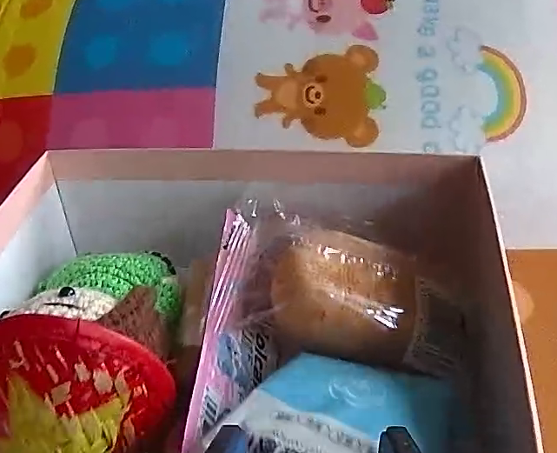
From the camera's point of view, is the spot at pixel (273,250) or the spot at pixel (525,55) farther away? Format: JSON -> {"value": "spot at pixel (525,55)"}
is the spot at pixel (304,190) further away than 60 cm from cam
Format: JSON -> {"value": false}
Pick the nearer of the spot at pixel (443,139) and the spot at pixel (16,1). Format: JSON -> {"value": "spot at pixel (443,139)"}
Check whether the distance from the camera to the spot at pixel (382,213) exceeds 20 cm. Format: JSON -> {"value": true}
